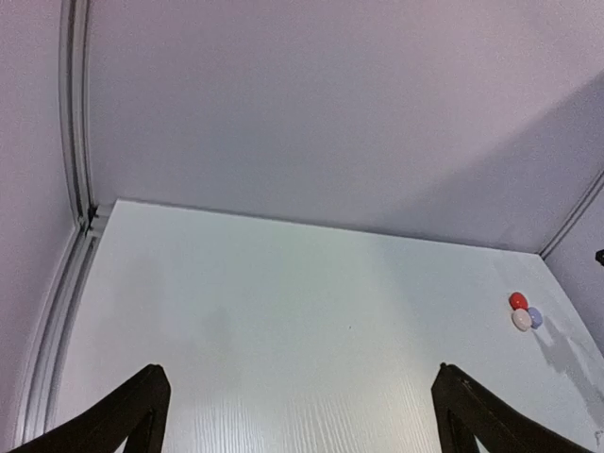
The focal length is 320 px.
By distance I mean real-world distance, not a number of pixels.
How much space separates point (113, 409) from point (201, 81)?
39.2 cm

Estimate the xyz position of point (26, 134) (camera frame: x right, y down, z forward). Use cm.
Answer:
(-29.6, -9.6, 25.3)

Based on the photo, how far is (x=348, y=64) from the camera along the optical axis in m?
0.389

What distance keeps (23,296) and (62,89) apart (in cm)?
26.0

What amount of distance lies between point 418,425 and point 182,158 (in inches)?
19.23

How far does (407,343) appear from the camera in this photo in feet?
1.417

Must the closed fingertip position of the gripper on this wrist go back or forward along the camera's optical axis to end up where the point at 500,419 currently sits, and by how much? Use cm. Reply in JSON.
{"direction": "back", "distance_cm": 3.4}

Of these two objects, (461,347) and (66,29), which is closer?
(66,29)

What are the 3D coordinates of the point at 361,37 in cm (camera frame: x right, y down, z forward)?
(8.1, -24.0, 36.5)

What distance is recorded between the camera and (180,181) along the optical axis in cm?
47.0

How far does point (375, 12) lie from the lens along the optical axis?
34.3 cm

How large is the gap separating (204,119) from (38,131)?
0.221 metres

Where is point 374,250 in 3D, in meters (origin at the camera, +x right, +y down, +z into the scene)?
(0.135, 0.051, 0.570)

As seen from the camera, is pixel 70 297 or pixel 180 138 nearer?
pixel 70 297

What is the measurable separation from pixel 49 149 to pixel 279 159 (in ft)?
1.078

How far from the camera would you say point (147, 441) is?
0.077 meters

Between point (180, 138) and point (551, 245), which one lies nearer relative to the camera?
point (180, 138)

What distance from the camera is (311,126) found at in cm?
44.7

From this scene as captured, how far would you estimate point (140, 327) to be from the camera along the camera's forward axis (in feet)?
1.085

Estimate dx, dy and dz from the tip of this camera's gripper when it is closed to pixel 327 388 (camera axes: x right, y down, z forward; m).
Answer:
(0.032, 0.144, 0.254)

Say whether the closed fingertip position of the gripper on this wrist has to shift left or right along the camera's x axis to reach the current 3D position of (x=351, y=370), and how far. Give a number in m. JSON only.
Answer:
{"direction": "right", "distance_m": 0.065}

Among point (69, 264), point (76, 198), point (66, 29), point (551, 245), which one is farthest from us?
point (551, 245)

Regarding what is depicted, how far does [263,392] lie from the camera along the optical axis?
0.322 m

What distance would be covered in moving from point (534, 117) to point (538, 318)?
1.381 ft

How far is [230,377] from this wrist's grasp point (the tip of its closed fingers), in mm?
271

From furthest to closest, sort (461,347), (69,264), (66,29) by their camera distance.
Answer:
(461,347), (69,264), (66,29)

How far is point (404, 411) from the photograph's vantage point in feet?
1.129
